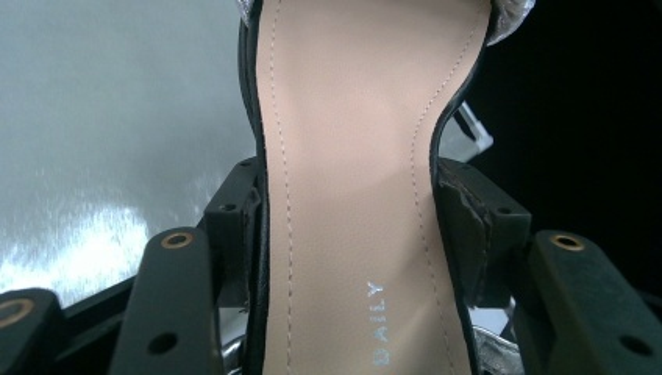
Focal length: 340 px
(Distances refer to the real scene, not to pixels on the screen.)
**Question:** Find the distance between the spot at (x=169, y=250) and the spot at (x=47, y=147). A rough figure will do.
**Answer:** 31 cm.

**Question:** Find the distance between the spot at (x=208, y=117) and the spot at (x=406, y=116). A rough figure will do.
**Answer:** 35 cm.

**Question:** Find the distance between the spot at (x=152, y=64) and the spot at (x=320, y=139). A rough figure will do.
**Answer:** 37 cm.

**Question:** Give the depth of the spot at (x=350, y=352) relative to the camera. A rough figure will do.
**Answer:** 8 cm.

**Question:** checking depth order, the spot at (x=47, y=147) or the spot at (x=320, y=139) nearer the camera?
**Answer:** The spot at (x=320, y=139).

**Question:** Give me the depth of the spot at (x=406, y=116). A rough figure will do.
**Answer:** 10 cm.

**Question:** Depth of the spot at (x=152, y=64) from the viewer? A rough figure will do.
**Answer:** 38 cm.

